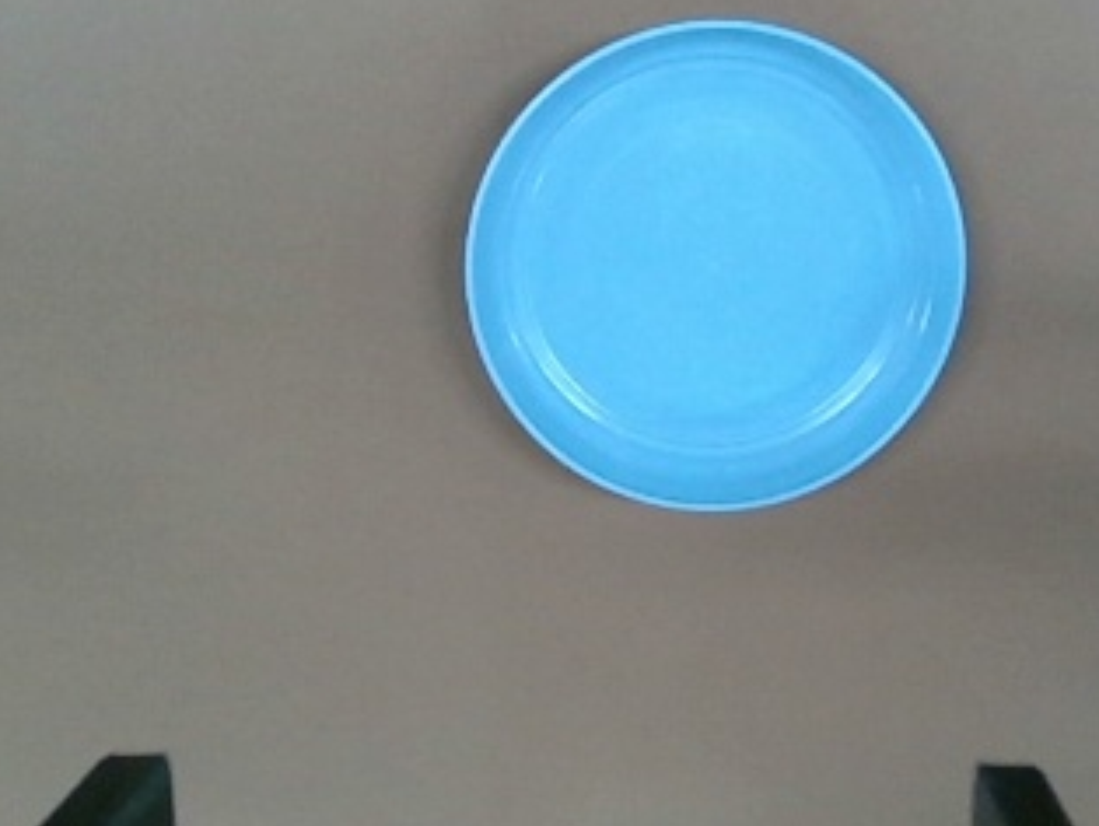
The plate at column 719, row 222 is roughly 195mm across.
